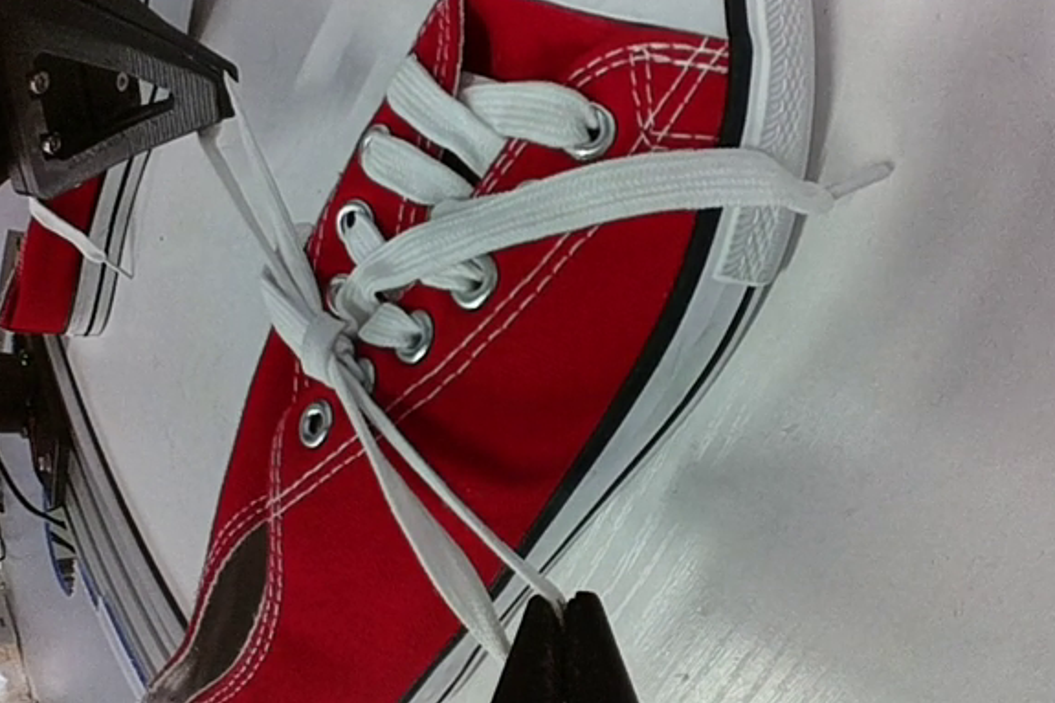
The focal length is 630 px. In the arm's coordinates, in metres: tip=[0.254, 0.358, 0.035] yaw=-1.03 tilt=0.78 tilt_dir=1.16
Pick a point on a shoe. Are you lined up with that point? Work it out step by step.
Shoe: pixel (61, 287)
Going straight down, the gripper lands at: (674, 555)
Offset right in the image ≈ -0.344 m
Offset up in the image ≈ 0.088 m
Image right, in the arm's axes = (cos(yaw), sin(yaw)) = (cos(-1.03), sin(-1.03)) = (0.515, -0.857)
Image up, in the arm's axes = (-sin(yaw), cos(yaw)) = (0.857, 0.515)
Move = offset right · image right + offset up · image up = -0.344 · (0.515, -0.857) + 0.088 · (0.857, 0.515) = (-0.102, 0.340) m
Target = tip + move = (0.254, 0.358) + (-0.102, 0.340) = (0.152, 0.698) m
Length of the move = √((-0.102)² + 0.340²) = 0.355 m
Lined up (within 0.02 m)? 0.355 ≥ 0.02, so no
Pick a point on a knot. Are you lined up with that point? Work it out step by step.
Knot: pixel (327, 342)
Going straight down, the gripper lands at: (674, 555)
Offset right in the image ≈ -0.043 m
Offset up in the image ≈ 0.045 m
Image right, in the arm's axes = (cos(yaw), sin(yaw)) = (cos(-1.03), sin(-1.03)) = (0.515, -0.857)
Image up, in the arm's axes = (-sin(yaw), cos(yaw)) = (0.857, 0.515)
Move = offset right · image right + offset up · image up = -0.043 · (0.515, -0.857) + 0.045 · (0.857, 0.515) = (0.016, 0.060) m
Target = tip + move = (0.254, 0.358) + (0.016, 0.060) = (0.270, 0.418) m
Length of the move = √(0.016² + 0.060²) = 0.062 m
Lined up (within 0.02 m)? 0.062 ≥ 0.02, so no
